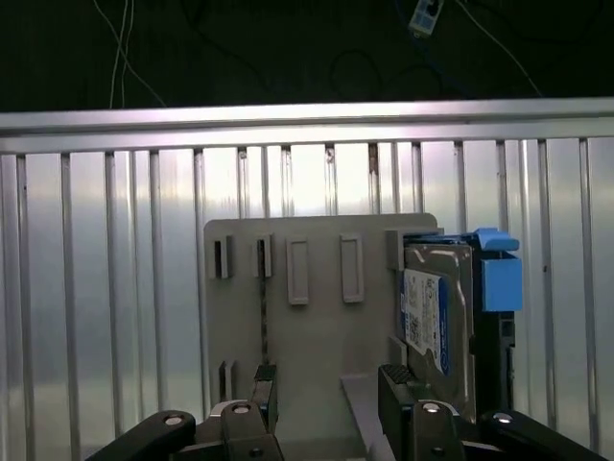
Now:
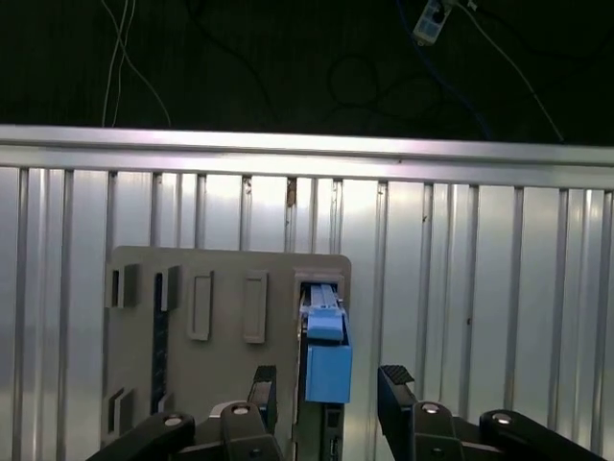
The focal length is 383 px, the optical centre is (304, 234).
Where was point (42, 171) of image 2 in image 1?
[127, 153]
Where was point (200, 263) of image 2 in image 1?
[291, 231]
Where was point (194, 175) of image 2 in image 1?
[278, 147]
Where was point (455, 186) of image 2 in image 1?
[524, 142]
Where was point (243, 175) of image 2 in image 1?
[325, 144]
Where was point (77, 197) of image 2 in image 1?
[164, 176]
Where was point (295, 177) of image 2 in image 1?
[375, 142]
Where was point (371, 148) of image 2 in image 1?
[445, 111]
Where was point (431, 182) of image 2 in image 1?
[502, 140]
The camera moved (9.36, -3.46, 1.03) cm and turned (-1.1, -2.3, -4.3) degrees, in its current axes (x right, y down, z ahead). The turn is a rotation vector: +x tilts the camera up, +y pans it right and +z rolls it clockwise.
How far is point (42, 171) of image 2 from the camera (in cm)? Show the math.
In image 1: (127, 153)
Lens distortion: small
With the camera's turn undone = (127, 153) rotated by (1.1, 2.3, 4.3) degrees = (151, 134)
Parallax in x = 151 - 42 = 109 px
Pixels from centre = 151 - 304 = -153 px
Depth = (focal length × move right - pixels from centre × move ahead) / parallax = (383 × 9.36 - (-153) × 1.03) / 109 = (3584.88 - (-157.59)) / 109 = 3742.47 / 109 = 34.3 cm
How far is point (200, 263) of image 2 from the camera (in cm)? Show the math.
In image 1: (291, 231)
Lens distortion: small
With the camera's turn undone = (291, 231) rotated by (1.1, 2.3, 4.3) degrees = (307, 223)
Parallax in x = 307 - 200 = 107 px
Pixels from centre = 307 - 304 = 3 px
Depth = (focal length × move right - pixels from centre × move ahead) / parallax = (383 × 9.36 - 3 × 1.03) / 107 = (3584.88 - 3.09) / 107 = 3581.79 / 107 = 33.5 cm
